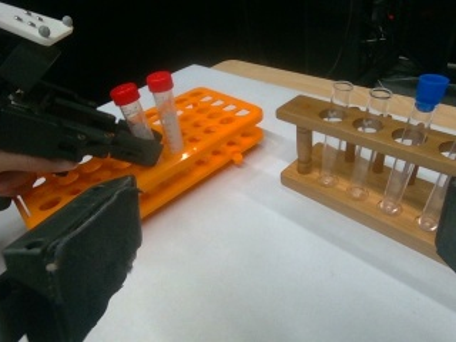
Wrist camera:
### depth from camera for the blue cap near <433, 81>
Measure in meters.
0.185

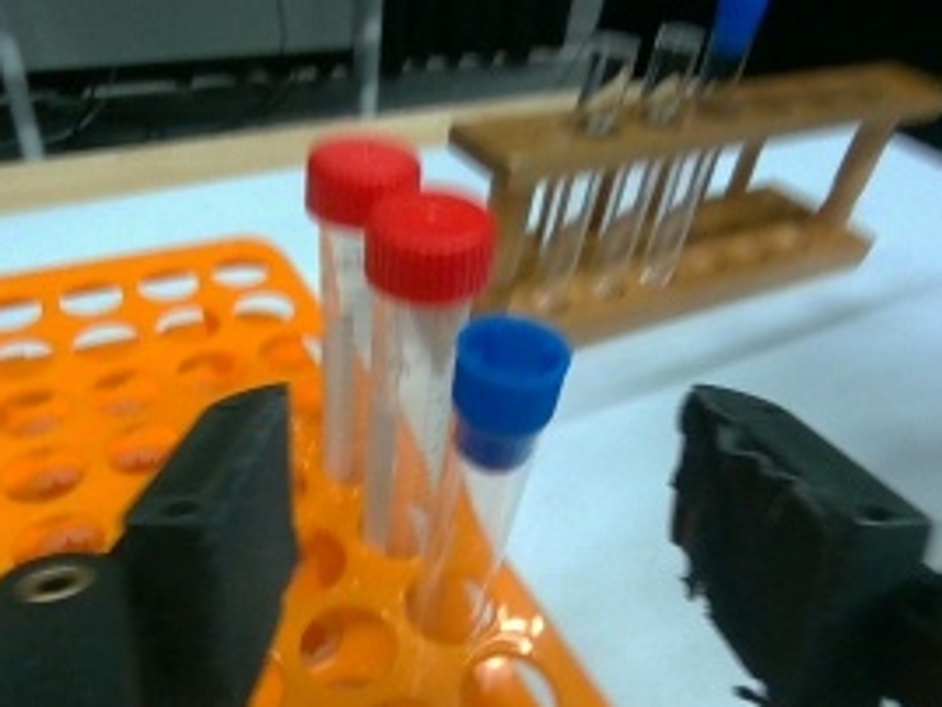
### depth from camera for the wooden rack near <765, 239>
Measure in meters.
0.364

